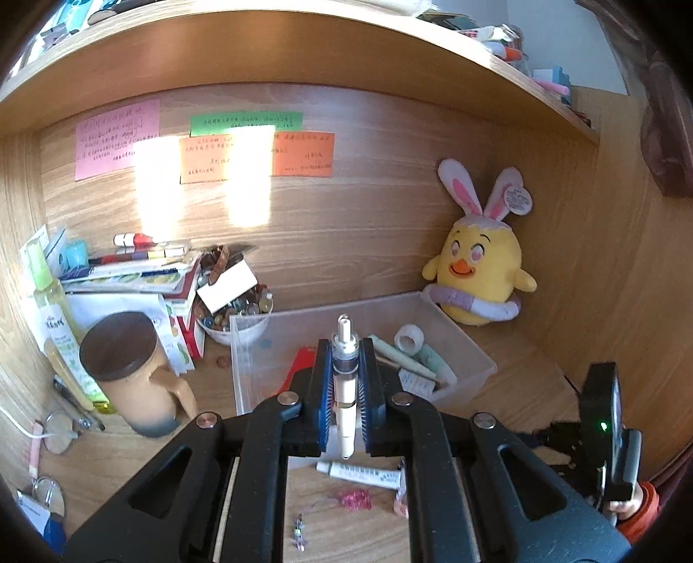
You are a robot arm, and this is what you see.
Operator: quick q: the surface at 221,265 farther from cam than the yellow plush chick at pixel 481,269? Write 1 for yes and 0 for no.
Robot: 0
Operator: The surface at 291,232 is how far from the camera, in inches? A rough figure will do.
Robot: approximately 15 in
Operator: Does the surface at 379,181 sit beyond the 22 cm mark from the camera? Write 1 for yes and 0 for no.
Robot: 1
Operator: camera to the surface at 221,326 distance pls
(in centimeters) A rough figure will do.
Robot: approximately 30 cm
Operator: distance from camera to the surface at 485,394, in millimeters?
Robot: approximately 294 mm
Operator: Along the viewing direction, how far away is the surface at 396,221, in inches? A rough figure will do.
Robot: approximately 17 in
